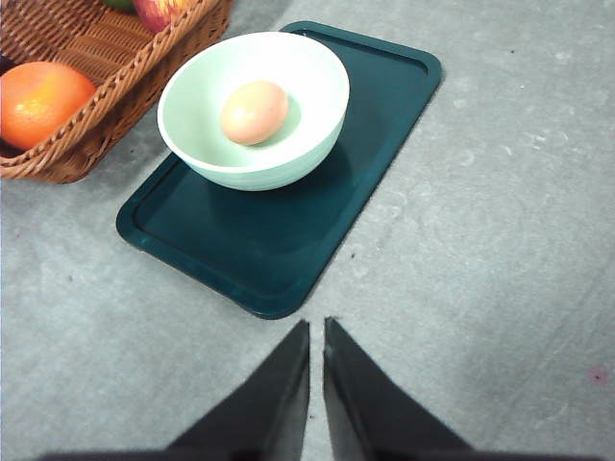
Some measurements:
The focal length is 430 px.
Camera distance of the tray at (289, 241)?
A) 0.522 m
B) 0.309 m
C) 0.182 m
B
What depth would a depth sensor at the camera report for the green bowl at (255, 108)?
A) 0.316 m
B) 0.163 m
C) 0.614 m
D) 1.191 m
A
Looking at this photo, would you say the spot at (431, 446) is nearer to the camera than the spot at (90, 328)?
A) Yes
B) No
A
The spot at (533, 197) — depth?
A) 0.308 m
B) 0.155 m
A
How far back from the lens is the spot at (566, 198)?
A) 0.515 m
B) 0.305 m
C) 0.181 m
B
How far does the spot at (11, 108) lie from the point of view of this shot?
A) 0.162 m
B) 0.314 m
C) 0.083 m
B
